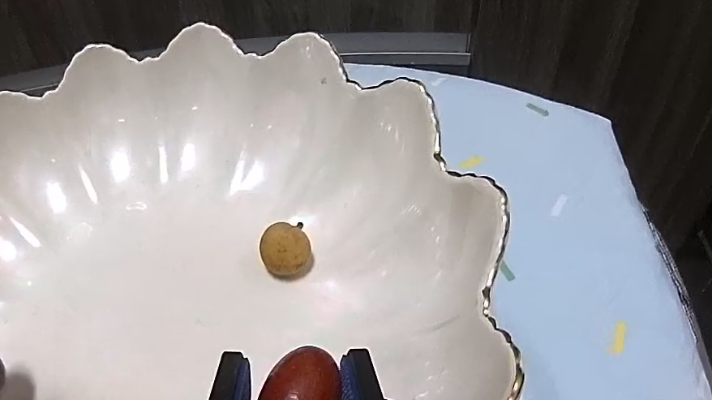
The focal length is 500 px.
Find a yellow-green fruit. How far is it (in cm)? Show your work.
Pixel: (283, 245)
Edges: (281, 222), (289, 277)
Span in the image = sqrt((289 - 281)**2 + (277 - 222)**2) = 56 px
Physical span ~ 2.4 cm
Depth = focal length * physical span / span in the image = 500 * 2.4 / 56 = 21.4 cm
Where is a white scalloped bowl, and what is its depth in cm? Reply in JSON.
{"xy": [89, 238], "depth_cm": 25.0}
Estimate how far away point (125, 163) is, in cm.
25.8
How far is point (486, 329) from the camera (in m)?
0.14
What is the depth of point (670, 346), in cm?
17.3
